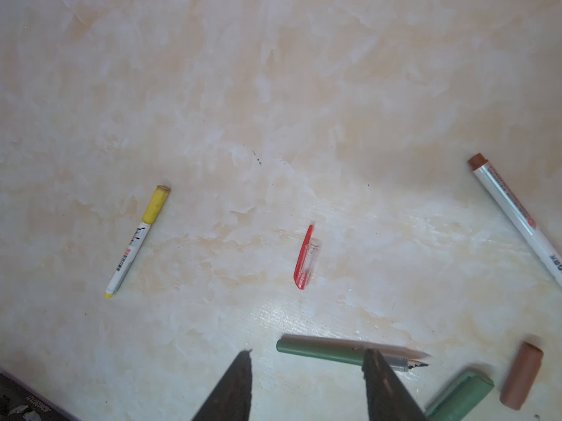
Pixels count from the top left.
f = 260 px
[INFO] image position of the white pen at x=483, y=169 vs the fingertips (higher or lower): higher
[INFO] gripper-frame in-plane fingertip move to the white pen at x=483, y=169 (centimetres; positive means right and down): [12, -4]
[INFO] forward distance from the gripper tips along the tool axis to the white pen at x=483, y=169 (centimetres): 10
